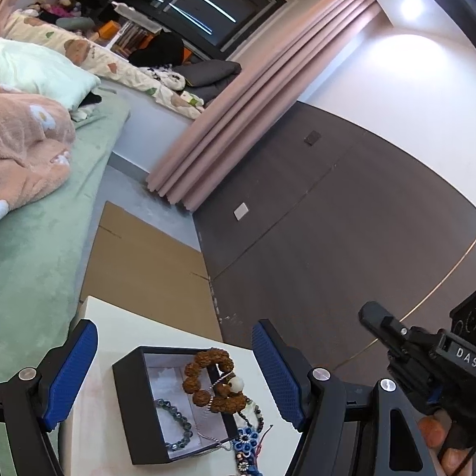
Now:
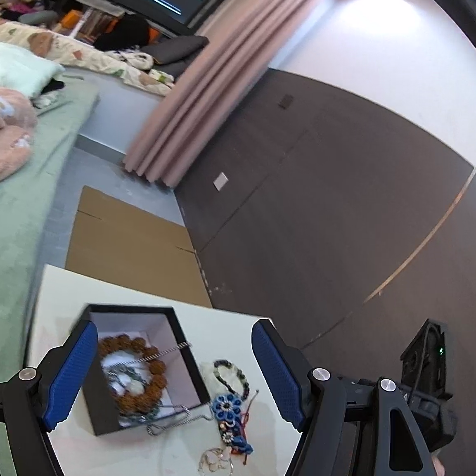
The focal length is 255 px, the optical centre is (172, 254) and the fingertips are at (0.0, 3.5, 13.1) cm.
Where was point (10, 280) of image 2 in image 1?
[52, 309]
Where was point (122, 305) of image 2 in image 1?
[162, 347]
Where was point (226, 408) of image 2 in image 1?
[244, 441]
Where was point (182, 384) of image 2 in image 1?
[212, 419]
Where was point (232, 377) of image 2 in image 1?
[250, 412]
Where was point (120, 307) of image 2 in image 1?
[160, 349]
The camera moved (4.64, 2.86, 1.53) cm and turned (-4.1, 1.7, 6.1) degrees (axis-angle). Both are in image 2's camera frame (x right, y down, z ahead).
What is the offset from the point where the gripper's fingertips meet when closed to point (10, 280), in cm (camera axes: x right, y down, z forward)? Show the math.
Match in image 1: (52, 309)
Lens distortion: too large to triangulate
Estimated depth ≈ 24.3 cm
Right of the camera ≈ -18.2 cm
Down from the camera ≈ 2.9 cm
From the fingertips = (right, down, depth) - fingertips = (-18.2, 2.9, 24.3) - (0.0, 3.5, 13.1) = (-18.2, -0.6, 11.2) cm
Between the fingers? no
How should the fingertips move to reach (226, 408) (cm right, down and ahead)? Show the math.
Match in image 1: (244, 441)
Lens distortion: too large to triangulate
Estimated depth ≈ 27.3 cm
Right of the camera ≈ 6.7 cm
Down from the camera ≈ 19.4 cm
From the fingertips = (right, down, depth) - fingertips = (6.7, 19.4, 27.3) - (0.0, 3.5, 13.1) = (6.7, 15.9, 14.2) cm
Between the fingers? no
